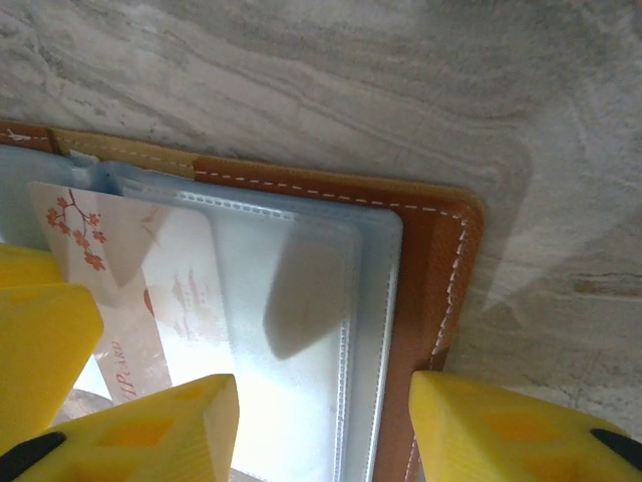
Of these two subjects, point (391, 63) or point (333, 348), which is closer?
point (391, 63)

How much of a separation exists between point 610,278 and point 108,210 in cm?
10.5

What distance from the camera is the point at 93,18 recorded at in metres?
0.079

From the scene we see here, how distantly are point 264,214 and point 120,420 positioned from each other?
0.046 meters

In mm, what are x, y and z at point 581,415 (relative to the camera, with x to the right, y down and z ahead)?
(45, 30, 67)

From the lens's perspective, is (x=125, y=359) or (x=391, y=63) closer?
(x=391, y=63)

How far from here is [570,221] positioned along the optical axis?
0.065 m

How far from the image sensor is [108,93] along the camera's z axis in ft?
0.286

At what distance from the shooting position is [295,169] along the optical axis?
79mm

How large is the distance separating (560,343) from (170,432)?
74mm

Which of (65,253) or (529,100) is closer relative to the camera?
(529,100)

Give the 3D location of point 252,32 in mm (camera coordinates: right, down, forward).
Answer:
(-12, -37, 69)

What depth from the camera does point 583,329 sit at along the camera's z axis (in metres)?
0.074

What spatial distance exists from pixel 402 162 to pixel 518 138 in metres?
0.019

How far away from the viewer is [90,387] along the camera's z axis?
0.487ft

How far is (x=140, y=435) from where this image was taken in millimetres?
71

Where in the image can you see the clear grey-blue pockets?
(300, 301)

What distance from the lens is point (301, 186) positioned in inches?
3.07
